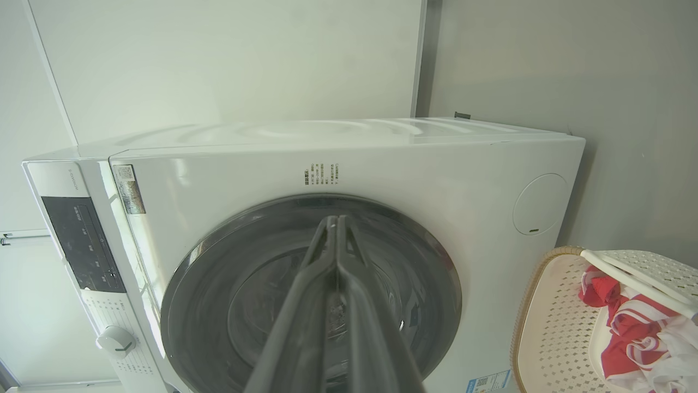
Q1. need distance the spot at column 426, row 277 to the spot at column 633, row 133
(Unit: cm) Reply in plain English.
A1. About 38.9 cm apart.

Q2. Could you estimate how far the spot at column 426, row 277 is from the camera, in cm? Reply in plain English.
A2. The spot at column 426, row 277 sits about 46.2 cm away.

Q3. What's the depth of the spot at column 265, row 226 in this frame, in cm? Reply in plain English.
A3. Roughly 38.3 cm from the viewpoint.

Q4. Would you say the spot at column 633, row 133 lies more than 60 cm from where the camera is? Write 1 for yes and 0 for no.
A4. 0

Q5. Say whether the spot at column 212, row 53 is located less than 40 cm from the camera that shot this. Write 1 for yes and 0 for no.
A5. 0

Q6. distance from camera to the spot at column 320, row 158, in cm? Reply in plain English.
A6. Looks like 38.6 cm.

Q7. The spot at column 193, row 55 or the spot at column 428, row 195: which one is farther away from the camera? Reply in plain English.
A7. It would be the spot at column 193, row 55.

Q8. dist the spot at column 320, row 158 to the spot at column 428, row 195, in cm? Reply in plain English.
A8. roughly 18.1 cm

